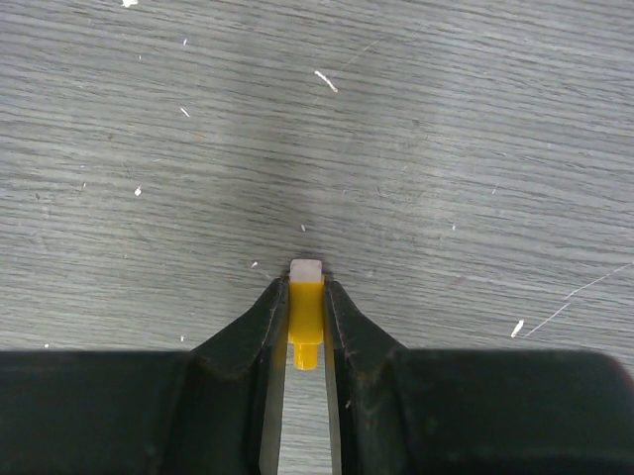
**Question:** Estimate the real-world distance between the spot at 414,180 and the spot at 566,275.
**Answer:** approximately 74 mm

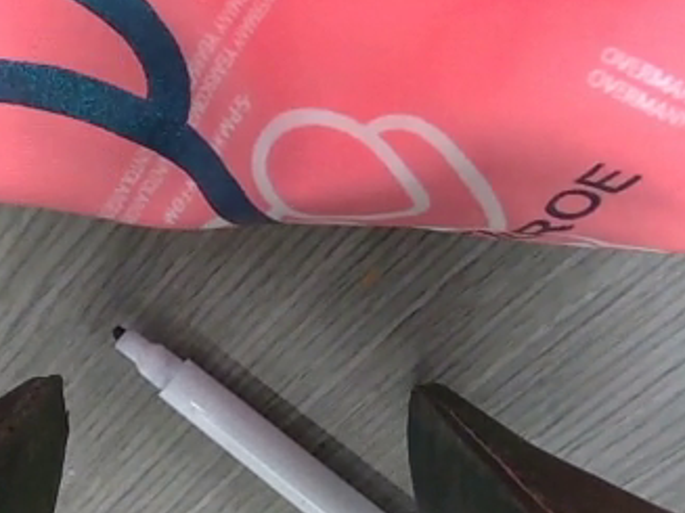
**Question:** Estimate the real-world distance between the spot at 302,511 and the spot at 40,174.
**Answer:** approximately 82 mm

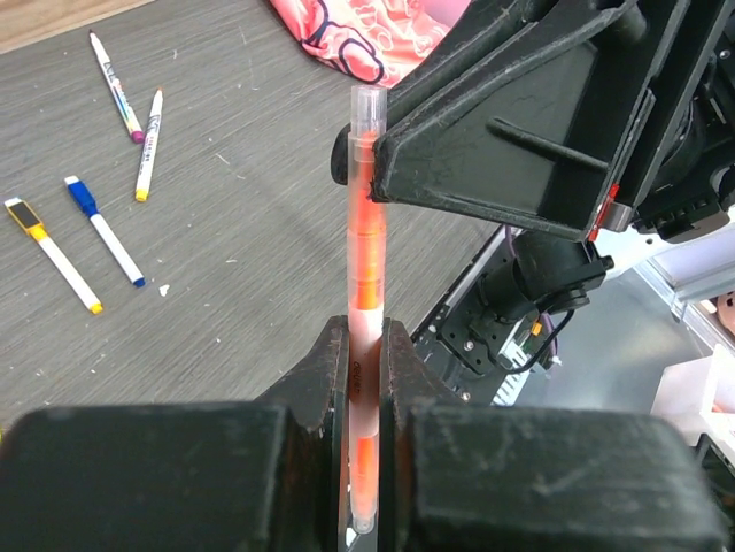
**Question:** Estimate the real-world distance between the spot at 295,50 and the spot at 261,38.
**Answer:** approximately 43 mm

